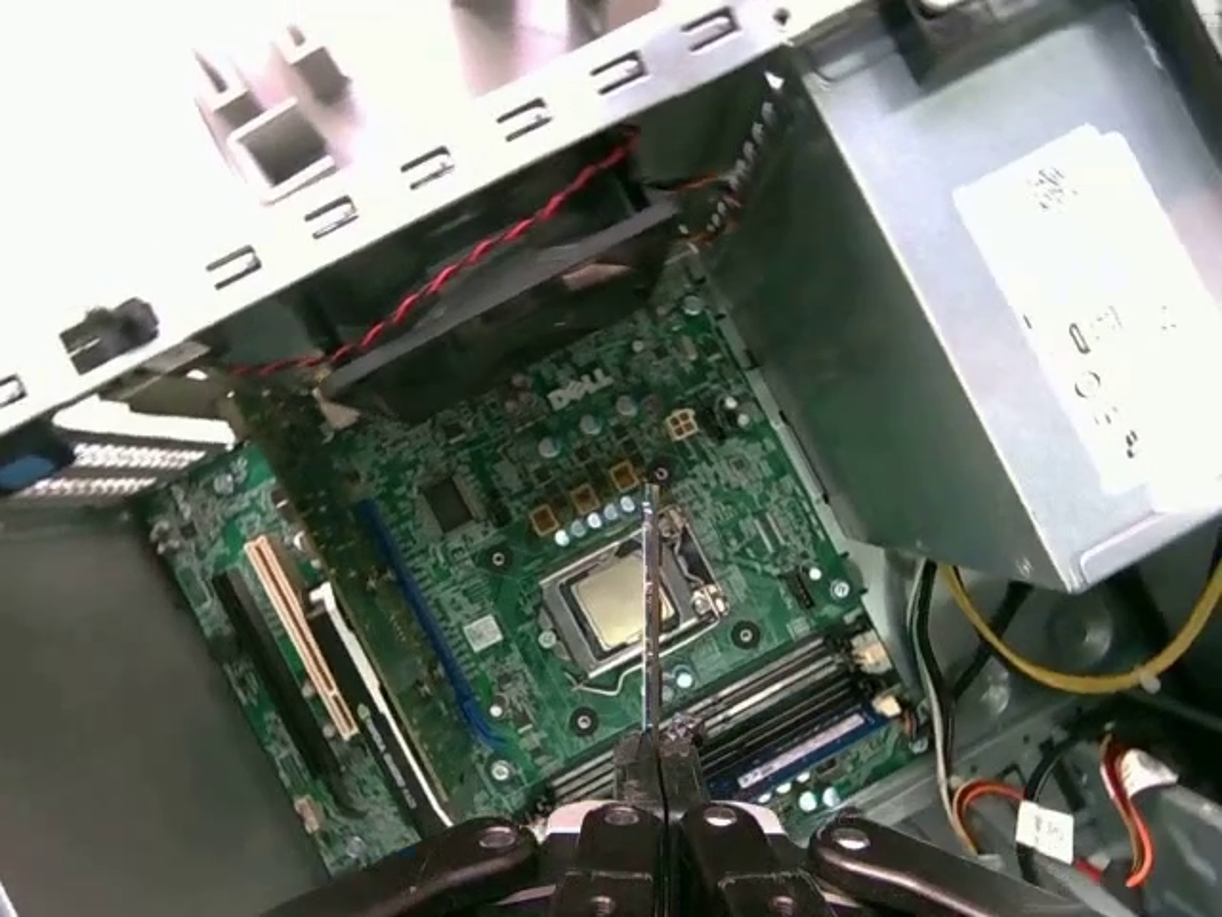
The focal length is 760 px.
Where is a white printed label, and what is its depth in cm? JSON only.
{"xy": [1089, 289], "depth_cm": 17.3}
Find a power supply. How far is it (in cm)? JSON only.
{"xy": [993, 325], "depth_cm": 17.3}
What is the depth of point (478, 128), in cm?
15.4
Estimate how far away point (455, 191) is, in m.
0.154
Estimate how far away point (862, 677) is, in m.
0.303
